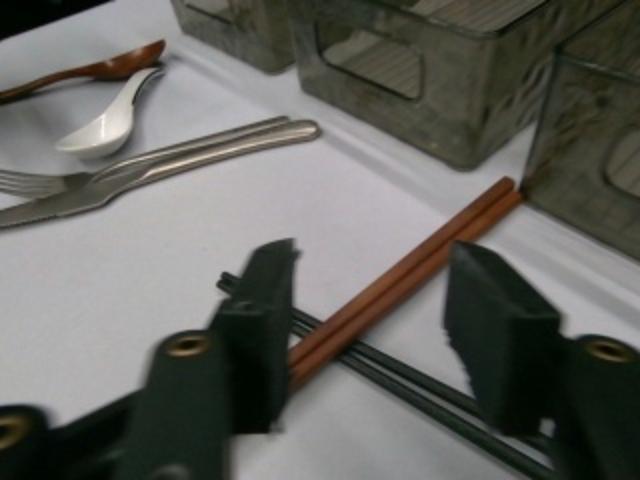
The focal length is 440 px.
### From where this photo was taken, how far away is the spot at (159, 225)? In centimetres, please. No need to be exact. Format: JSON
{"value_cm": 24}

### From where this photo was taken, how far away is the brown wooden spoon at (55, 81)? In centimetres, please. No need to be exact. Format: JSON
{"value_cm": 36}

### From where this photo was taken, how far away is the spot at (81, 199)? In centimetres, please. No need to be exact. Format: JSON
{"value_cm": 26}

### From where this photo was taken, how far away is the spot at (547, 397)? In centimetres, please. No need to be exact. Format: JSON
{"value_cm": 7}

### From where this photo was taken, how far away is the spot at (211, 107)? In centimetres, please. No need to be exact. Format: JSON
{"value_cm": 32}

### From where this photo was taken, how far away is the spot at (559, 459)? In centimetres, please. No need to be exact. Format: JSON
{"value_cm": 6}

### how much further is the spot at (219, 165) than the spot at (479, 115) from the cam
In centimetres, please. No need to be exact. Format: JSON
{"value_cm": 6}

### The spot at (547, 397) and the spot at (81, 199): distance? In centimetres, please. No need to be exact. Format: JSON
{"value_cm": 27}

